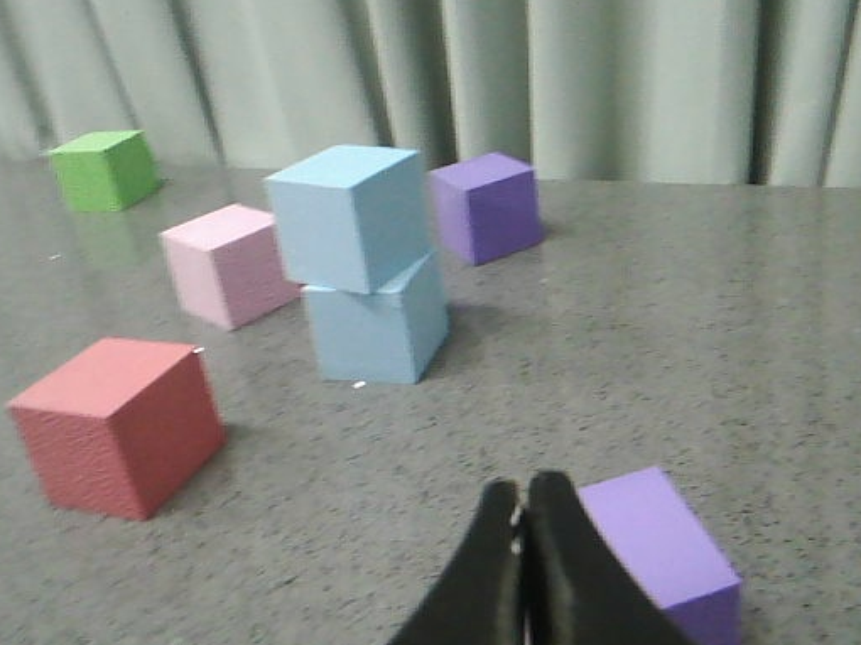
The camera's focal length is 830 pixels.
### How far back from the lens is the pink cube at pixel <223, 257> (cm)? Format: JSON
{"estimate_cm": 54.2}

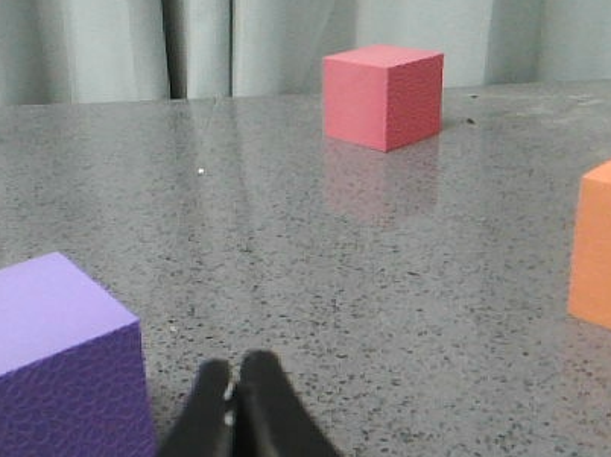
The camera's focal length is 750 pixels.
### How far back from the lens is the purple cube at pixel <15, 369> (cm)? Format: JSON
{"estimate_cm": 19.7}

